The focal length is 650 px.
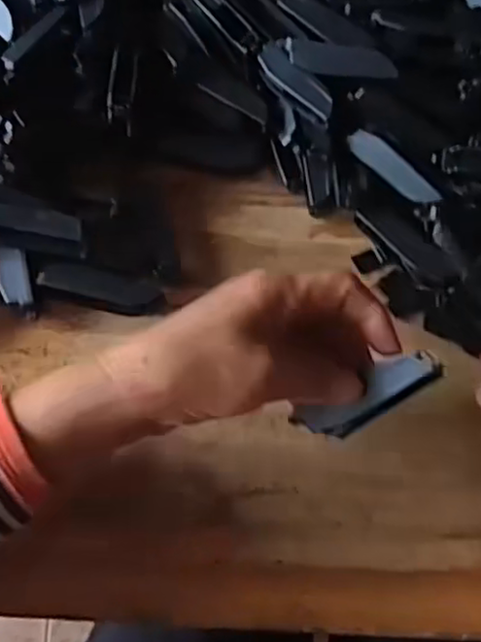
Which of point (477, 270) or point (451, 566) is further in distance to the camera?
point (477, 270)

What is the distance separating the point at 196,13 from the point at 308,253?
176 millimetres

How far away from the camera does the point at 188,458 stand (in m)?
0.34

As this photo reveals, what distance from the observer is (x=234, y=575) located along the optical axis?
334mm

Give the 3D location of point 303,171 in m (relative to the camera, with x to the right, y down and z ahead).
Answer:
(0.039, -0.095, 0.400)

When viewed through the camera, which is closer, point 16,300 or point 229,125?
point 16,300

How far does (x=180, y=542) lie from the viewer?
335 millimetres

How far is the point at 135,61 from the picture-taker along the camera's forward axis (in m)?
0.38

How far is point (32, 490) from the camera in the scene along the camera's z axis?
0.26m

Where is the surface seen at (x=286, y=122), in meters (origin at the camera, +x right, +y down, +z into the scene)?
(0.029, -0.127, 0.401)

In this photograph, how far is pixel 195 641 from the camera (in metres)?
0.46

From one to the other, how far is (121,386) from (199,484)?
0.10m

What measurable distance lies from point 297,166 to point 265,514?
20.3cm

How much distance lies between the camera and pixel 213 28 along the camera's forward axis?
402mm

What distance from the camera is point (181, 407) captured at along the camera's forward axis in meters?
0.27

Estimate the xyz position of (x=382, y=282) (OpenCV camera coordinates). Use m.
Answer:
(0.085, -0.025, 0.396)

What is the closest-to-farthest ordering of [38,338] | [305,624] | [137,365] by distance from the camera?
[137,365] → [305,624] → [38,338]

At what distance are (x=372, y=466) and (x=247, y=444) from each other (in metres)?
0.07

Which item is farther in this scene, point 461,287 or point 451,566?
point 461,287

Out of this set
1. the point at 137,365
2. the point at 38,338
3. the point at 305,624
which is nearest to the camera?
the point at 137,365

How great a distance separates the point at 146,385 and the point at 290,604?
14.1 centimetres

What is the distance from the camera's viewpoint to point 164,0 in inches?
15.95

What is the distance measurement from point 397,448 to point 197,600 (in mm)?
128
